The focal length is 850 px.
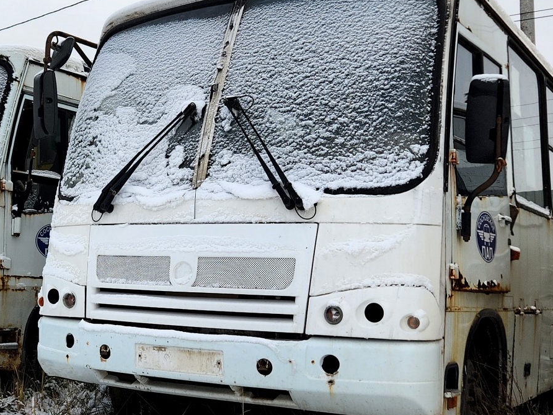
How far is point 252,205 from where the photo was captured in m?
4.45

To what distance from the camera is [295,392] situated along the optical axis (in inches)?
163

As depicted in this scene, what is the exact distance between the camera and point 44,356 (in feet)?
16.4

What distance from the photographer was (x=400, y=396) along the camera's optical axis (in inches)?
157

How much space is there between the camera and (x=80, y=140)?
540cm

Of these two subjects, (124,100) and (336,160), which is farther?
(124,100)

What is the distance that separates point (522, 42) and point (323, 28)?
6.52 ft

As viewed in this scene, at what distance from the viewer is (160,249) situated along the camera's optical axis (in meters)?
4.60

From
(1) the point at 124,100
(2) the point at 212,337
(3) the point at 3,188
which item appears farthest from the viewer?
(3) the point at 3,188

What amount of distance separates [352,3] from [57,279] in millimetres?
2363

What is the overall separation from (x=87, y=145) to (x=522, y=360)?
10.2 feet

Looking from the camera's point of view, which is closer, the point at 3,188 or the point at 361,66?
the point at 361,66

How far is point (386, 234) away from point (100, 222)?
5.71 feet

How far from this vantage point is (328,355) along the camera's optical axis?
4.09 metres

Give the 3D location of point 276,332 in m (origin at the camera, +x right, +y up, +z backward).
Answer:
(0.00, -0.61, -4.23)

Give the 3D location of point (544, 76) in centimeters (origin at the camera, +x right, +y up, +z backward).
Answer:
(208, 102, -679)

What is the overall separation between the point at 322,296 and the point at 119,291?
1236 mm

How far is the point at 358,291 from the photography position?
4.11m

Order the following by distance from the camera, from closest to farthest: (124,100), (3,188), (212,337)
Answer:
(212,337) < (124,100) < (3,188)

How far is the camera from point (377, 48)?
4609mm

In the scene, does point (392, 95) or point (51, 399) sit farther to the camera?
point (51, 399)

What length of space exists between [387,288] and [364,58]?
1.30 m

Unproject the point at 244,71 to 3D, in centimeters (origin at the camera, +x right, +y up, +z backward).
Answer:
(-18, 78, -487)
